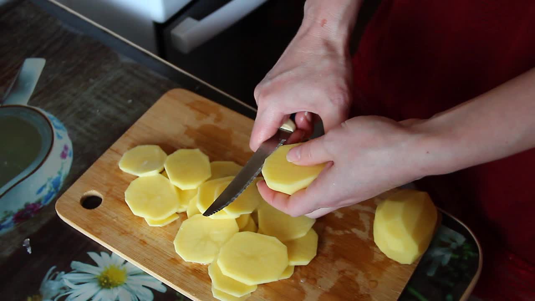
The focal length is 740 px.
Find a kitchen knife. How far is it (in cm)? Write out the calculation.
Location: (251, 168)
Edge pixels: (208, 215), (293, 122)
Size in pixels = √((293 - 208)² + (215 - 122)²) = 126 px
Physical size ≈ 11.3 cm
Depth = focal length · physical size / size in pixels = 740 · 11.3 / 126 = 66.4 cm
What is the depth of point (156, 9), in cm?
85.2
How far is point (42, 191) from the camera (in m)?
0.71
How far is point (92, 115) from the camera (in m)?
0.78
